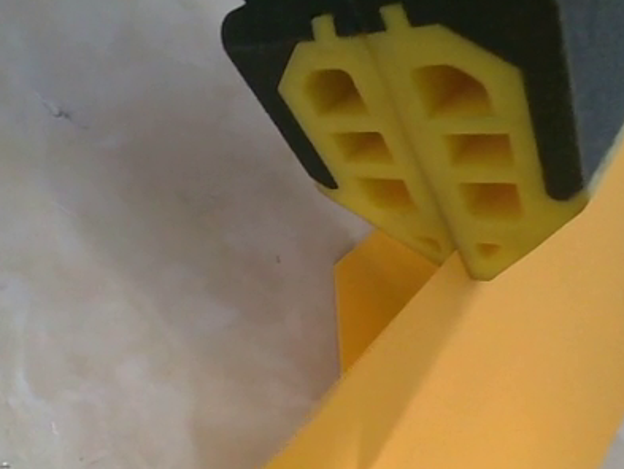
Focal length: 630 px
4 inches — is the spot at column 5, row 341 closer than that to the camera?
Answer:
No.
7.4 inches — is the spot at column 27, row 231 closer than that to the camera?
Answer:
Yes.
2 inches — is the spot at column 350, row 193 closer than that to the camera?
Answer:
No.
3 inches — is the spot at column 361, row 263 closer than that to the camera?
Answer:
No.
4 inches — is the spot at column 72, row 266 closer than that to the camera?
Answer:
No.
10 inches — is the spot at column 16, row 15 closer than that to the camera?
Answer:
Yes.
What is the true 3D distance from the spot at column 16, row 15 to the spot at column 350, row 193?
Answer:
roughly 4.8 inches
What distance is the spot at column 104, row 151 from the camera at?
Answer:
6.6 inches from the camera.
